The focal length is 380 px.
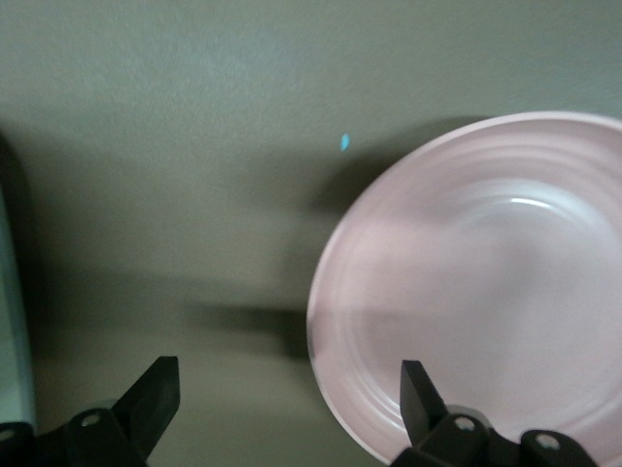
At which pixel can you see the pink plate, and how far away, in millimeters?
[486,292], 200 millimeters

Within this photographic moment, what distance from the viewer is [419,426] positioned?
0.403 ft

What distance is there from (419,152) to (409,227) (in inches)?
1.55

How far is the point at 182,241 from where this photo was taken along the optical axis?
0.199 metres

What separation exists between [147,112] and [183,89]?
0.84 inches

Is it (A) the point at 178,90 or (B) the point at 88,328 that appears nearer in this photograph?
(A) the point at 178,90

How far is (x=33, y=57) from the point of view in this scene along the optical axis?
17.7cm

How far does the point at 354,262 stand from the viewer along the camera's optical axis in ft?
0.634

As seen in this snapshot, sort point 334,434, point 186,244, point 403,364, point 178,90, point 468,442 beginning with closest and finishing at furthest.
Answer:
point 468,442 → point 403,364 → point 178,90 → point 186,244 → point 334,434

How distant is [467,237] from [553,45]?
0.095 metres

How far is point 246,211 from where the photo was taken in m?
0.194

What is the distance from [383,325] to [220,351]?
3.70 inches

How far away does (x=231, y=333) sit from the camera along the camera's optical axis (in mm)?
212

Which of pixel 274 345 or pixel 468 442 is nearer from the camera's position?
pixel 468 442

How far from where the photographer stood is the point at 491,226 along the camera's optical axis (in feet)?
0.625

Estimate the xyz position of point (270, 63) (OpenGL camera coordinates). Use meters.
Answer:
(-0.020, 0.081, -0.175)

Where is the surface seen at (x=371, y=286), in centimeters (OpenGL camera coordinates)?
(3.0, -2.6, -19.9)

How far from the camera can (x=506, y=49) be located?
17.1cm
